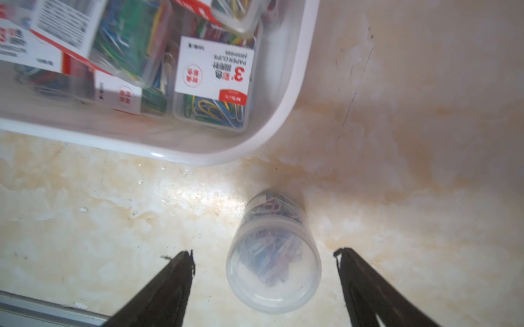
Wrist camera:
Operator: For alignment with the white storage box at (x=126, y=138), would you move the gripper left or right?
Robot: left
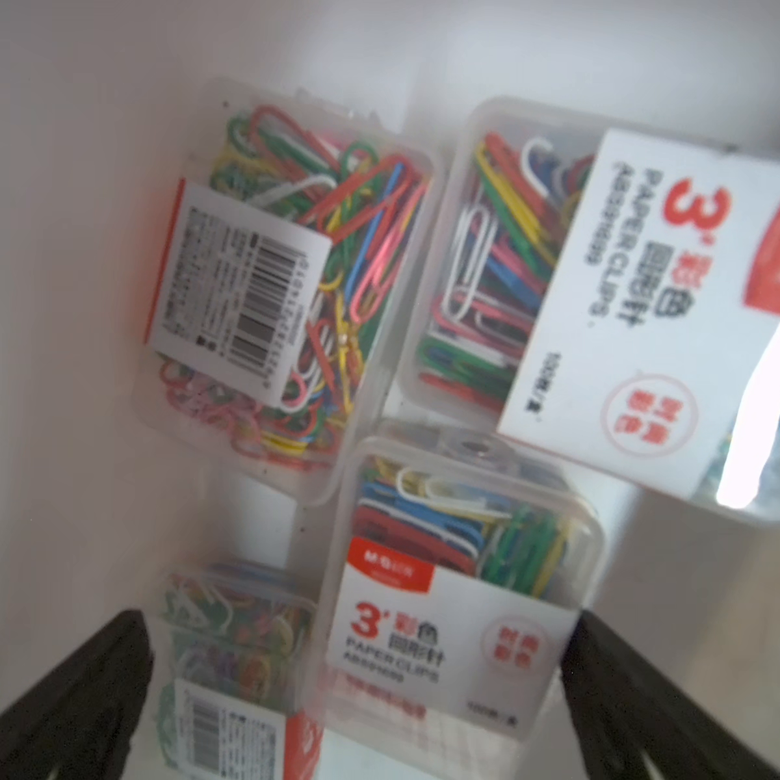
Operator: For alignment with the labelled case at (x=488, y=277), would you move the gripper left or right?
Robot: right
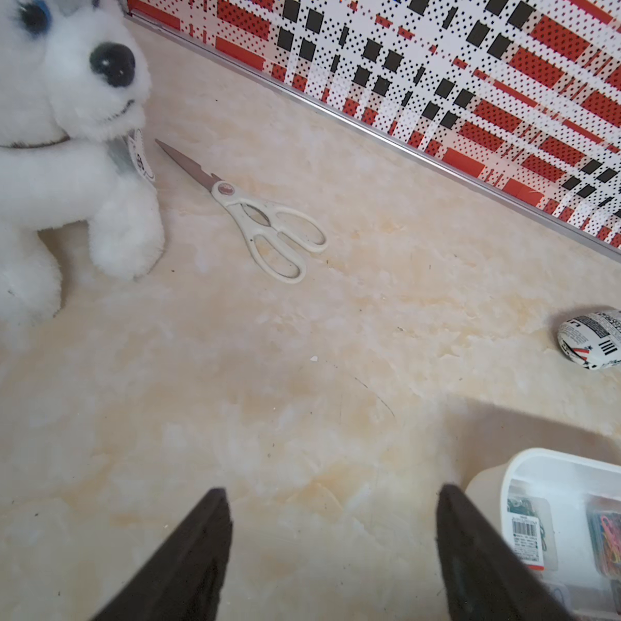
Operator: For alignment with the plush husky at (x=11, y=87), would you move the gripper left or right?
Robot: left
